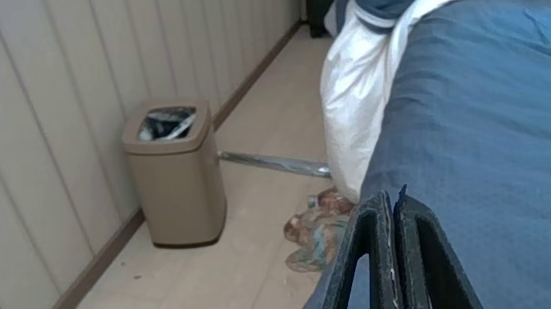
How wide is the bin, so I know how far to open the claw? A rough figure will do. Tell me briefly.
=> 16 cm or so.
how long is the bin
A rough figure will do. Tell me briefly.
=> 30 cm, roughly.
